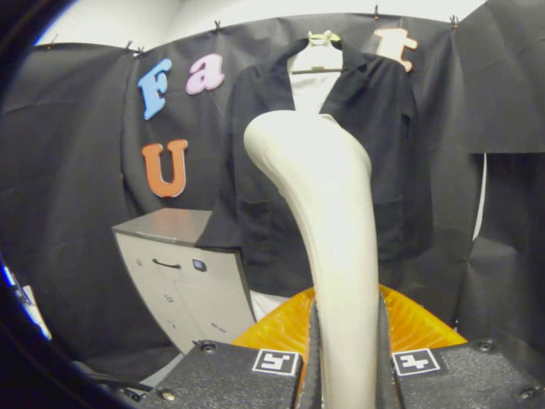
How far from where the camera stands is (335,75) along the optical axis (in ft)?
1.462

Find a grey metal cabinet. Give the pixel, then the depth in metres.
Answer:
(182, 279), 0.639 metres

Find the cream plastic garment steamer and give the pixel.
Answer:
(323, 217)

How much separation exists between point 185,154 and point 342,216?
104.2 centimetres

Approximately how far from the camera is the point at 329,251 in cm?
11.2

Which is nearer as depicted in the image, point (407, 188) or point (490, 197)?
point (407, 188)

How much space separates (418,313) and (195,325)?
32.28 inches

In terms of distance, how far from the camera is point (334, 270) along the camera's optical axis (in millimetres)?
108

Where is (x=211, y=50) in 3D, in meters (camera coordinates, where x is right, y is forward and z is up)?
(-0.371, 0.904, 0.797)

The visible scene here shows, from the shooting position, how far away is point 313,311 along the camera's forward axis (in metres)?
0.110

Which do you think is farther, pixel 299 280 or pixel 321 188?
pixel 299 280

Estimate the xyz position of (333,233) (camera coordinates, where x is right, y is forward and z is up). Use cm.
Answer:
(2.9, 11.3, -1.6)

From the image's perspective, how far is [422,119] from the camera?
78.0cm

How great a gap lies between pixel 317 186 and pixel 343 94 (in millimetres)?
401

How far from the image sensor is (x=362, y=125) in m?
0.433

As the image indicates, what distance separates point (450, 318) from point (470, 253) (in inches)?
16.54

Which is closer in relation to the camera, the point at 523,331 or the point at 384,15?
the point at 523,331

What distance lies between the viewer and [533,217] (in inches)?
16.25

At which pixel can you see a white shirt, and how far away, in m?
(314, 93), 0.458 m

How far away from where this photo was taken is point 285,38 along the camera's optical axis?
837 mm
